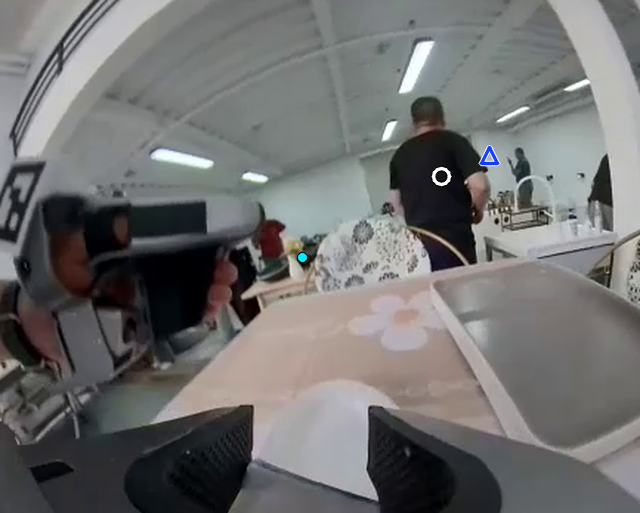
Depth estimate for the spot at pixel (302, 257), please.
around 6.3 feet

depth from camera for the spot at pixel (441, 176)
around 3.2 feet

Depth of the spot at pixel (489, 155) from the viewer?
around 16.7 feet

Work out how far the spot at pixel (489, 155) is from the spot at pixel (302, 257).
around 20.4 feet

